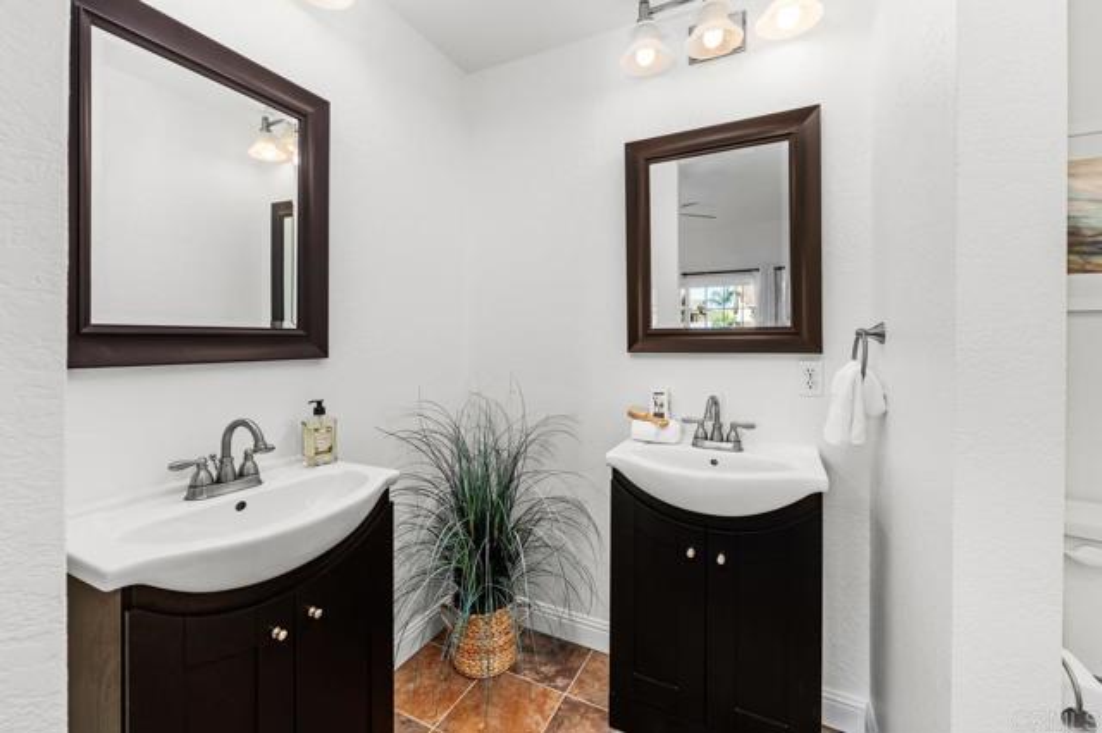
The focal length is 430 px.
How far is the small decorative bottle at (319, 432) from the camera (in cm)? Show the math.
Edge pixels: (317, 399), (320, 465)
True size: about 19.3 cm
Size in the image = sqrt((320 - 317)^2 + (465 - 399)^2) = 66 px
Depth = focal length * true size / size in the image = 430 * 19.3 / 66 = 125.7 cm
